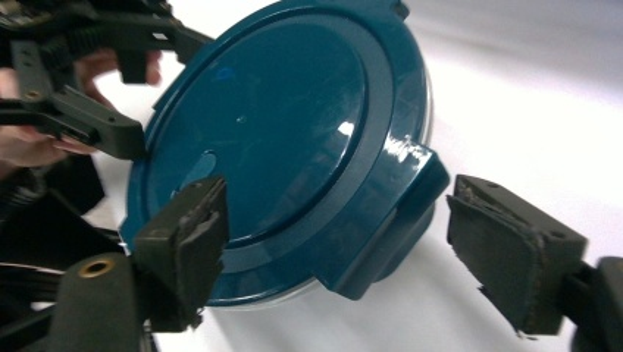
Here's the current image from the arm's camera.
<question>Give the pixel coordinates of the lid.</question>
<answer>(272,125)</answer>
